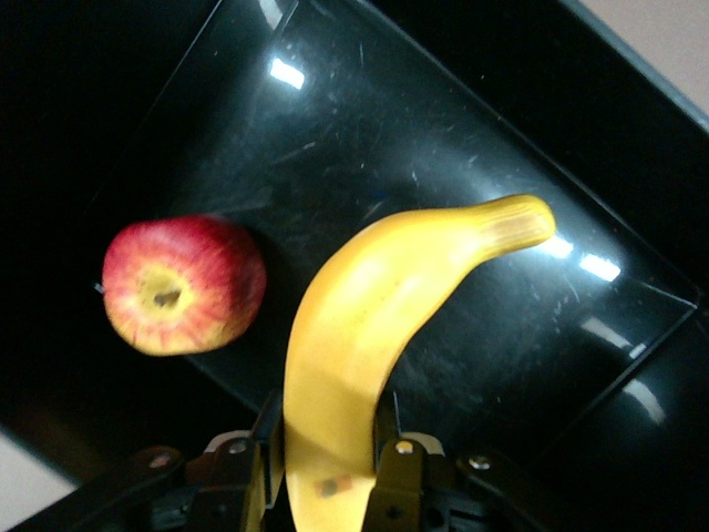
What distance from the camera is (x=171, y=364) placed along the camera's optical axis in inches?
9.91

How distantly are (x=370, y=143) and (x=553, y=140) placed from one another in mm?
90

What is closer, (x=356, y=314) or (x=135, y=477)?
(x=135, y=477)

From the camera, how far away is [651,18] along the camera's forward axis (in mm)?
207

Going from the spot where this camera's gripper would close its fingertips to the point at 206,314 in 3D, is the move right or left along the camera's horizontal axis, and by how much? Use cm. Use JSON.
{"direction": "left", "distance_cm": 5.4}

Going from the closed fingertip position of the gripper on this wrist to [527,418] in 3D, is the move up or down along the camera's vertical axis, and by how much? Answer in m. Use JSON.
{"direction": "down", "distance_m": 0.023}

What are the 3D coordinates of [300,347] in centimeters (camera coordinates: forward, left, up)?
(13.2, 1.8, -2.3)

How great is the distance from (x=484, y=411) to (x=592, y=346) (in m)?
0.070

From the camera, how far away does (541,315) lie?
23.7cm

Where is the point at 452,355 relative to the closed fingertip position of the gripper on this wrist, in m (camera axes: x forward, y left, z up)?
(0.081, -0.064, 0.014)

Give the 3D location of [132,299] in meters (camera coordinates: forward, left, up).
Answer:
(0.185, 0.098, -0.013)

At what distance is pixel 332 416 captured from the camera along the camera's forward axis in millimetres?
131

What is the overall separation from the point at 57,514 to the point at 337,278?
0.282 ft

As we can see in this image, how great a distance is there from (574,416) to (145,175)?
28.0cm

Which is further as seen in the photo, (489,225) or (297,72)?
(297,72)

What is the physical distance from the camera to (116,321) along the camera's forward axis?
0.614 ft

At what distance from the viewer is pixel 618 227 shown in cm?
22.6

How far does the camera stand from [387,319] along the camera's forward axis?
0.426 ft

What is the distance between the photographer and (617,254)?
228 millimetres

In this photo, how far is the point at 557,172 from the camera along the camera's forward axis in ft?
0.731

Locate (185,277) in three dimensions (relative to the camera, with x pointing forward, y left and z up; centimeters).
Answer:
(18.1, 7.3, -0.3)

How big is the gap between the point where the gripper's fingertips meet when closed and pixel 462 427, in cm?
11.7

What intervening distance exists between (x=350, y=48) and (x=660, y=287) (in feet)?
0.682

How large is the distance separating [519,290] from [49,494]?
33.2cm

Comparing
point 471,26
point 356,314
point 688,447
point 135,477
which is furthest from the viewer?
point 688,447

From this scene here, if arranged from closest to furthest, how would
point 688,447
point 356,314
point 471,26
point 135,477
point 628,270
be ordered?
point 135,477 < point 356,314 < point 471,26 < point 688,447 < point 628,270

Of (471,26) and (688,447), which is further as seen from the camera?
(688,447)
